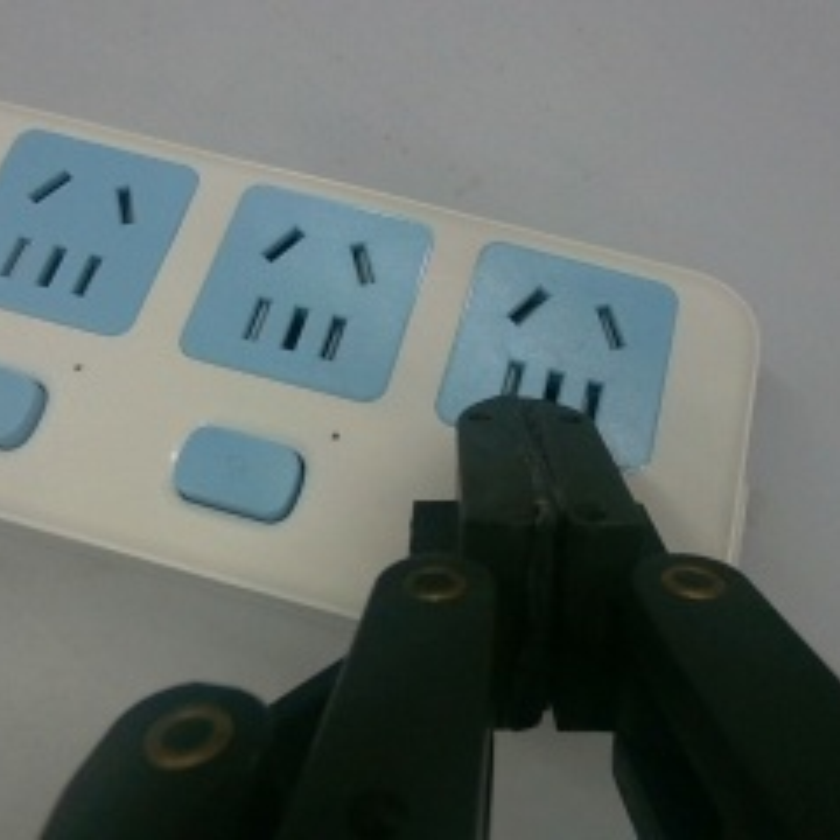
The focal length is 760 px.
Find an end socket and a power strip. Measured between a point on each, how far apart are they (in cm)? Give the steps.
End socket: at (558, 334), depth ~ 12.3 cm
Power strip: at (145, 421), depth ~ 11.6 cm
Difference in the image plane ~ 6.5 cm
Depth difference = 12.3 - 11.6 = 0.7 cm
Straight-line distance = sqrt(difference in the image plane**2 + depth difference**2) = sqrt(6.5**2 + 0.7**2) = 6.5 cm
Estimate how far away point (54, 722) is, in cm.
12.7
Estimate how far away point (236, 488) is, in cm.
11.1
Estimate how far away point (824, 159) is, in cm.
17.4
